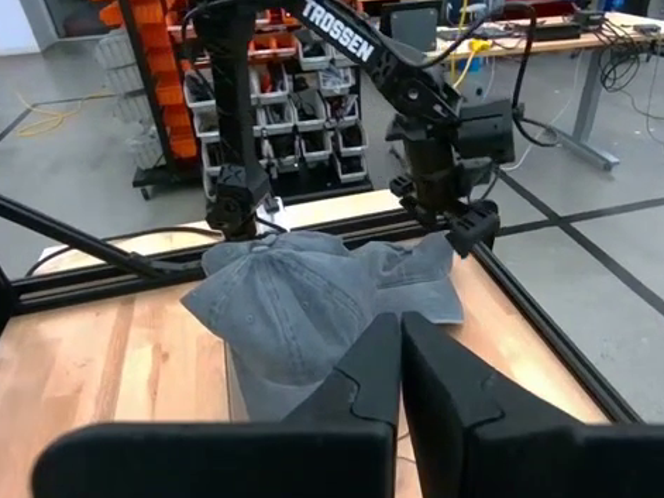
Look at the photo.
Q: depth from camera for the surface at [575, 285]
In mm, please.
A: The depth is 1918 mm.
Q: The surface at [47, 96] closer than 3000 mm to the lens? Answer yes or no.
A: No
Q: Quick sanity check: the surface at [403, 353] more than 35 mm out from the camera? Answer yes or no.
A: Yes
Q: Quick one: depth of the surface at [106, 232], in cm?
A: Somewhere near 242.9 cm.
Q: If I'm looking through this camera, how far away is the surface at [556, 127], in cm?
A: Looks like 315.3 cm.
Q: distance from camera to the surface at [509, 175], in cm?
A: Its depth is about 277.5 cm.
